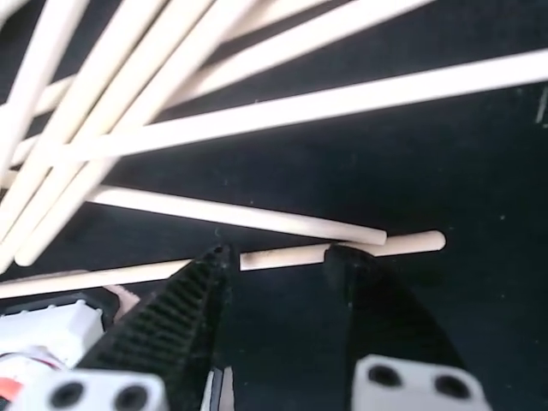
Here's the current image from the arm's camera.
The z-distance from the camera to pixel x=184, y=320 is 3.7 inches.
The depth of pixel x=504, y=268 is 4.7 inches.
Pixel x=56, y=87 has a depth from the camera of 4.2 inches.
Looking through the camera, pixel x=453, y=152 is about 4.0 inches away.
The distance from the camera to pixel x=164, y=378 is 3.1 inches.
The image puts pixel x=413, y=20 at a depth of 3.4 inches.
